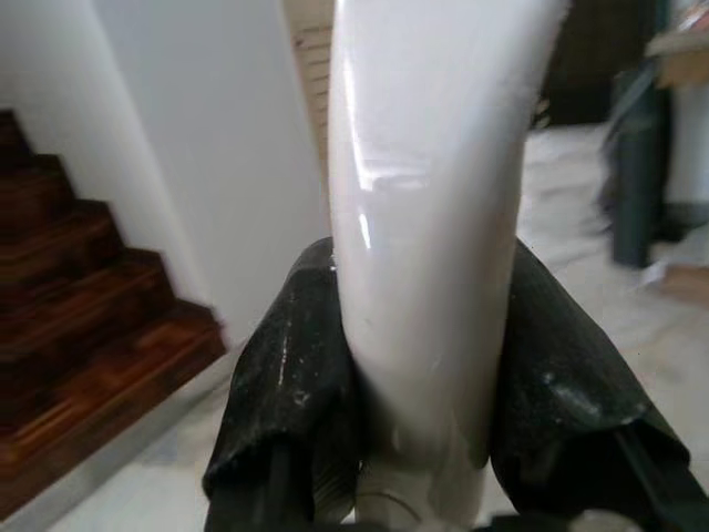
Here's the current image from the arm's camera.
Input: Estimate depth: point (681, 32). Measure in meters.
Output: ~0.91 meters
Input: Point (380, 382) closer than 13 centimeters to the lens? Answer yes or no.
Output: yes
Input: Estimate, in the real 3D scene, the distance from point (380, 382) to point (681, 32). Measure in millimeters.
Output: ~1173 millimeters
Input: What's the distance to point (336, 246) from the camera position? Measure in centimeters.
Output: ~6 centimeters
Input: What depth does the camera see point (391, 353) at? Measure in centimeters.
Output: ~5 centimeters
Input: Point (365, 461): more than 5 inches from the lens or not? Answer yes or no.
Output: no
